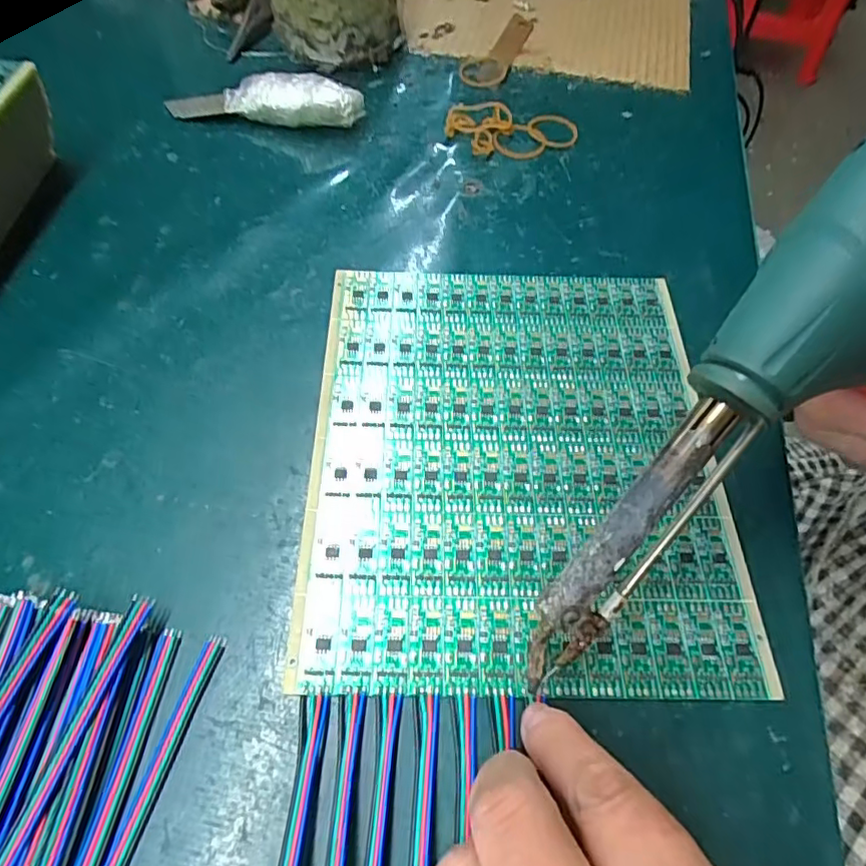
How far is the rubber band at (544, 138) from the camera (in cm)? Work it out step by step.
Edge pixels: (526, 128), (578, 135)
Physical span parallel to the image plane ≈ 3.2 cm
Span in the image = √((578 - 526)² + (135 - 128)²) = 52 px
Focal length ≈ 570 px
Distance = focal length × physical span / span in the image = 570 × 3.2 / 52 = 35.1 cm
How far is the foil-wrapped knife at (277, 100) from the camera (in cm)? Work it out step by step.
Edge pixels: (164, 102), (365, 110)
Physical span parallel to the image plane ≈ 12.1 cm
Span in the image = √((365 - 164)² + (110 - 102)²) = 201 px
Distance = focal length × physical span / span in the image = 570 × 12.1 / 201 = 34.3 cm
